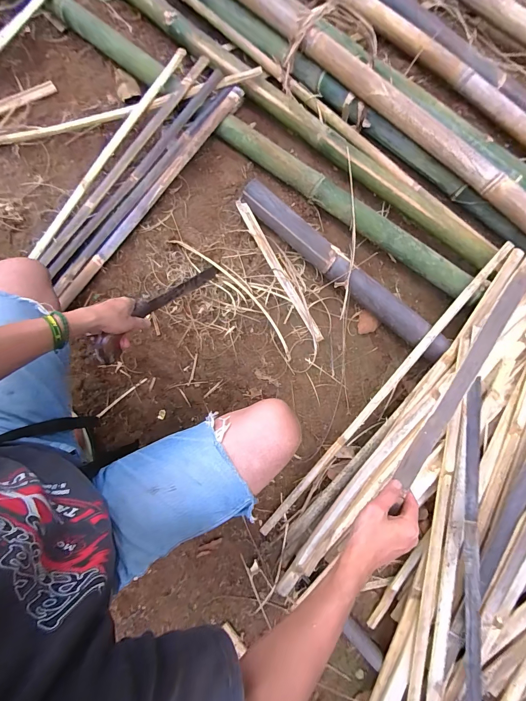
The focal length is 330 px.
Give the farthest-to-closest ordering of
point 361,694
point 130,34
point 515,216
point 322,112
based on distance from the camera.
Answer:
point 130,34 > point 322,112 > point 515,216 > point 361,694

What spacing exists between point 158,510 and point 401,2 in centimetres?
154.1

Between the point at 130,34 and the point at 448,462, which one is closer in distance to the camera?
the point at 448,462

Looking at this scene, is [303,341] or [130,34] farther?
[130,34]

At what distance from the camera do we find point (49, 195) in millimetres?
888

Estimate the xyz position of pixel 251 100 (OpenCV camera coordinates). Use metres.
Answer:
(-0.033, -0.698, 0.919)

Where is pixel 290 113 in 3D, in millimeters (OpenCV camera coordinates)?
(72, -631, 876)

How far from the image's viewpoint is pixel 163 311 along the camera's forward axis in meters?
0.846

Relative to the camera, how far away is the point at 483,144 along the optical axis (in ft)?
2.761

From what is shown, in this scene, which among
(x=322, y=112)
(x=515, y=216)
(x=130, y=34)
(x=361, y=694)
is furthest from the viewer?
(x=130, y=34)

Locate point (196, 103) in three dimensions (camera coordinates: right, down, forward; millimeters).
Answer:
(-177, -661, 884)

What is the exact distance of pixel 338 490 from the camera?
762 millimetres

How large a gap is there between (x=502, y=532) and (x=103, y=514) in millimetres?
792

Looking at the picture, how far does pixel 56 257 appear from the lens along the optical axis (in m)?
0.831

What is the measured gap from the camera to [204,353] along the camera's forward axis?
0.839 m

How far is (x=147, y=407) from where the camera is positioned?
32.24 inches

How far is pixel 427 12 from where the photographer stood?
1005mm

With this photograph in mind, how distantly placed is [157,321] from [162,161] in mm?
424

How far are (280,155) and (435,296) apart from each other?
547 millimetres

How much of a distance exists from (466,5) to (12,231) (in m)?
1.497

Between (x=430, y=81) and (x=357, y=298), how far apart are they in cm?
74.2

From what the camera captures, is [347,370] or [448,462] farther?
[347,370]

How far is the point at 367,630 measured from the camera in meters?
0.747
